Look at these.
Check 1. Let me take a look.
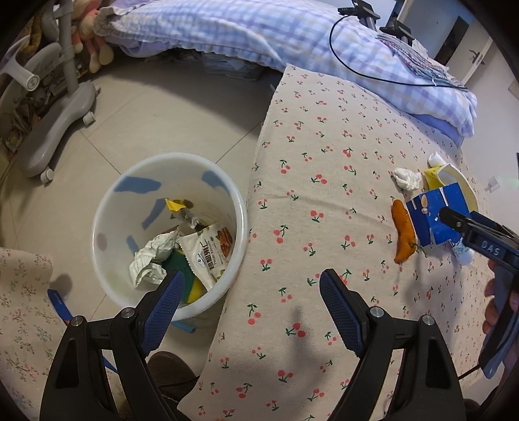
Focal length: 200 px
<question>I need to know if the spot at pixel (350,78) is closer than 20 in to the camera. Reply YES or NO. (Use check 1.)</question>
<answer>YES</answer>
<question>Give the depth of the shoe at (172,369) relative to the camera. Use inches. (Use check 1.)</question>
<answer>13.0</answer>
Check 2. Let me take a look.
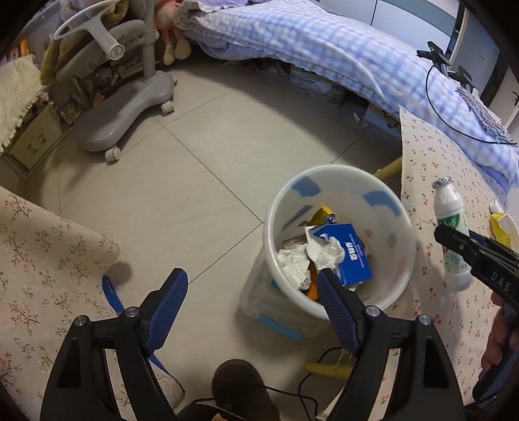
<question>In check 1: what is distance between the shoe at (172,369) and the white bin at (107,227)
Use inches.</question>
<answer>14.1</answer>
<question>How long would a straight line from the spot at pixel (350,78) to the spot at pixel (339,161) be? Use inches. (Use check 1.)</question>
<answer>11.0</answer>
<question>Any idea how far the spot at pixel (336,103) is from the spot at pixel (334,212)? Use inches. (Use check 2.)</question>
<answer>30.4</answer>
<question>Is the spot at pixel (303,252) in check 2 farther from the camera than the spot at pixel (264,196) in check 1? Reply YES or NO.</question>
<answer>YES</answer>
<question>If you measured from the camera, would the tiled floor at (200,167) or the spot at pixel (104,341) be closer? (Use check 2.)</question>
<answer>spot at pixel (104,341)</answer>
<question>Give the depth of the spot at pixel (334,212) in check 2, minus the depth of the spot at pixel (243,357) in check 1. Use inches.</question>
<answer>6.3</answer>
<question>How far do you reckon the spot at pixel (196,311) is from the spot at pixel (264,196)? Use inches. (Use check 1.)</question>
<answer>5.1</answer>
